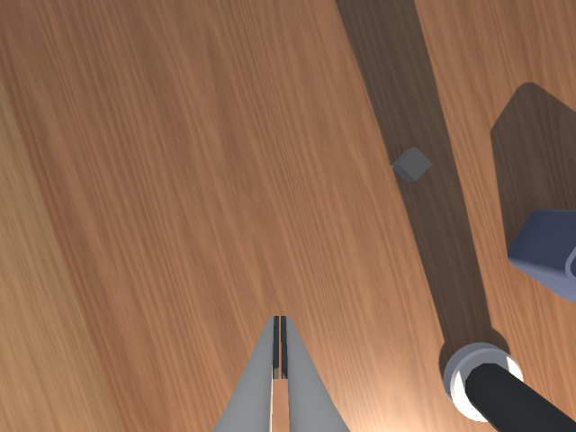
Operator: How far off is pixel (279, 294) from whoever took this picture?
[A] 81 centimeters [B] 22 centimeters [C] 11 centimeters [D] 42 centimeters
Robot: D
Operator: depth of pixel (213, 184)
[A] 14 centimeters [B] 24 centimeters [C] 41 centimeters
Robot: C
Operator: Next: pixel (409, 418) or pixel (26, 320), which is closer to the camera?
[A] pixel (26, 320) [B] pixel (409, 418)
Robot: A
Operator: how far the cube at pixel (411, 165) from pixel (175, 376)
[A] 17 centimeters [B] 8 centimeters [C] 37 centimeters [D] 80 centimeters
Robot: C
Operator: Tell me the distance from the viewpoint to the cube at pixel (411, 165).
[A] 21 centimeters [B] 39 centimeters
Robot: B
Operator: From this vantage point, how far off is pixel (113, 85)?
[A] 11 centimeters [B] 21 centimeters [C] 40 centimeters
Robot: C
Operator: Between pixel (436, 80) and pixel (26, 320), what's the distance?
[A] 98 centimeters [B] 49 centimeters
Robot: B
Operator: how far pixel (213, 184) from pixel (113, 85)
[A] 15 centimeters [B] 31 centimeters [C] 8 centimeters [D] 4 centimeters
Robot: A
